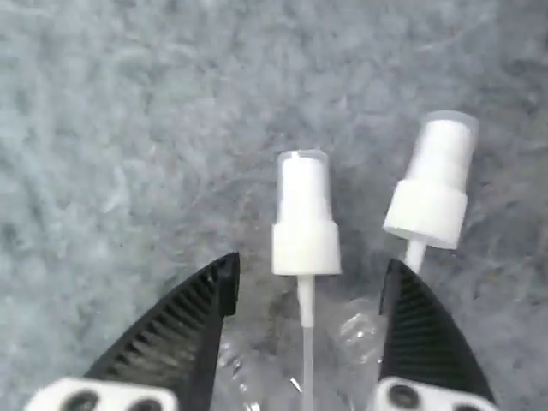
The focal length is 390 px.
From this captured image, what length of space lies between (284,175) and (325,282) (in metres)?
0.058

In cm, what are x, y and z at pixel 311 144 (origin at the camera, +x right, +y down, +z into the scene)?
(1.4, -2.9, 17.9)

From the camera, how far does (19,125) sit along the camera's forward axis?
0.182 metres

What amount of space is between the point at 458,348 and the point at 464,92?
0.129 meters

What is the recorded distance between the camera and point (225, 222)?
0.589 ft

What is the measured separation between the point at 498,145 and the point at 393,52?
0.212 feet

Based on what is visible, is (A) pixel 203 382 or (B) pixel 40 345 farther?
(B) pixel 40 345

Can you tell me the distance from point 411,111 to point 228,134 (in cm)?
8.5

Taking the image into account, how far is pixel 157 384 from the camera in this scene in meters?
0.080

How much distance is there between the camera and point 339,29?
17.8 cm

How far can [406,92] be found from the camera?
0.586ft

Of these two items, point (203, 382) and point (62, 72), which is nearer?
point (203, 382)

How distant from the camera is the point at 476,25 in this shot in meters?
0.177

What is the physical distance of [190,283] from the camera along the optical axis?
0.114 meters

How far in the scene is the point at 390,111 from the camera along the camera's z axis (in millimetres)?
179

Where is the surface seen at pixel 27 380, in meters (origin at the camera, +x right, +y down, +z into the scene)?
(-0.120, 0.083, 0.182)

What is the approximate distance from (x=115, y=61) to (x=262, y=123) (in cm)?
7.4

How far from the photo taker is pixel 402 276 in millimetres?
125

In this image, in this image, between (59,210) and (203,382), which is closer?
(203,382)

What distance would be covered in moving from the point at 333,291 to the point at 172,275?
76 millimetres

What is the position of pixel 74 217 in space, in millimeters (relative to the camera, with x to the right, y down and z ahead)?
(-97, 6, 182)
